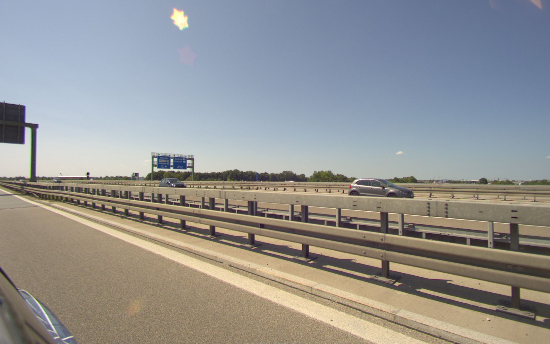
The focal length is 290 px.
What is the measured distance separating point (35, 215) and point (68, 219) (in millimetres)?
2834

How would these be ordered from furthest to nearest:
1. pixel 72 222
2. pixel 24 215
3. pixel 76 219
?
pixel 24 215 → pixel 76 219 → pixel 72 222

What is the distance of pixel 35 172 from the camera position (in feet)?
101

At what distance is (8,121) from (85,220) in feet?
98.4

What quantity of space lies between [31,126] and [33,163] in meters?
3.83

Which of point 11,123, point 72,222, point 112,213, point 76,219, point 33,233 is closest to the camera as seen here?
point 33,233

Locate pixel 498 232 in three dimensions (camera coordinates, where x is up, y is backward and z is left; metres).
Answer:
(-0.94, -4.57, -3.64)

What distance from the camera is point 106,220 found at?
9.55 meters

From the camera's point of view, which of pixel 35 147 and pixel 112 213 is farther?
pixel 35 147

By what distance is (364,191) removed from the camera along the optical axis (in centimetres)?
1850

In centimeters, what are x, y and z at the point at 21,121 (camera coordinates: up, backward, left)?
(522, -3073, 2682)

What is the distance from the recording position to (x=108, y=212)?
1168cm

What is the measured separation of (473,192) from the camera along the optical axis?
696 inches

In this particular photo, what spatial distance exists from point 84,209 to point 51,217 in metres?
1.84

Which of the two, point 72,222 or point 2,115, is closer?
point 72,222

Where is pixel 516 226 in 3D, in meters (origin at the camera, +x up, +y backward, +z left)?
(-0.54, -2.86, -2.46)

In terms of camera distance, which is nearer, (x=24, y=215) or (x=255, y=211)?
(x=255, y=211)

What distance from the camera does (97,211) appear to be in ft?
40.2

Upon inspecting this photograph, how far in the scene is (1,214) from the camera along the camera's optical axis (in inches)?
487

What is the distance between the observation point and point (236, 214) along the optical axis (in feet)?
29.0

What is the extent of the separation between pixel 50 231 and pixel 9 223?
3.20 meters

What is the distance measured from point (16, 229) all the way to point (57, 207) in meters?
6.55

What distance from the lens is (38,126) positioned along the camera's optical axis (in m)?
31.2
